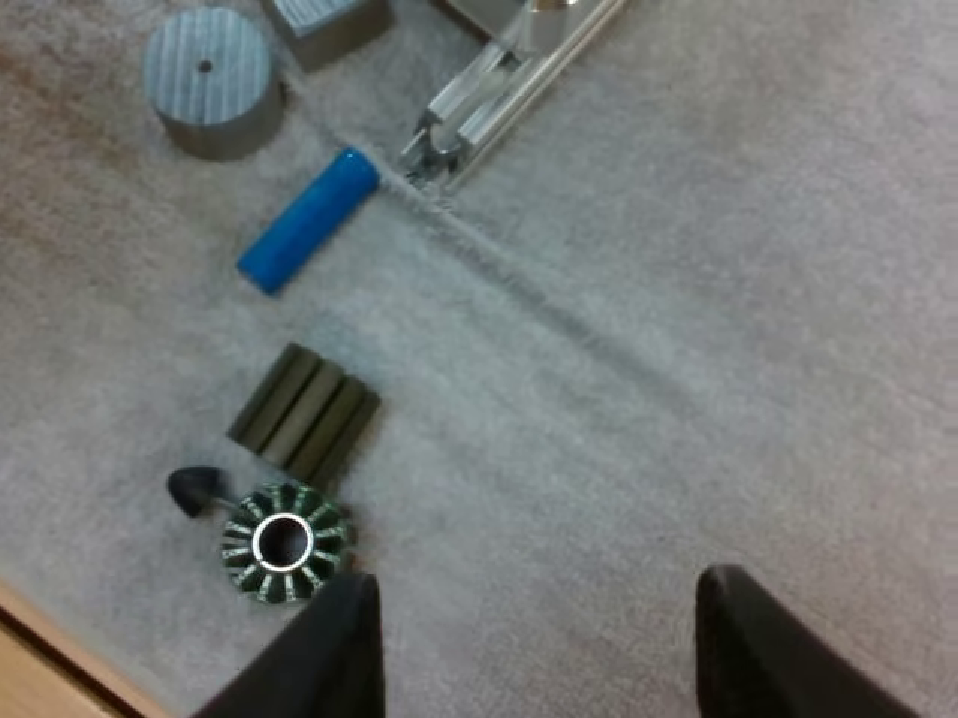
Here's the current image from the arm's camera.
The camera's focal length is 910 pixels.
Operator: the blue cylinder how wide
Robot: Approx. 19 millimetres.
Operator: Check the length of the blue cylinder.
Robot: Approx. 65 millimetres.
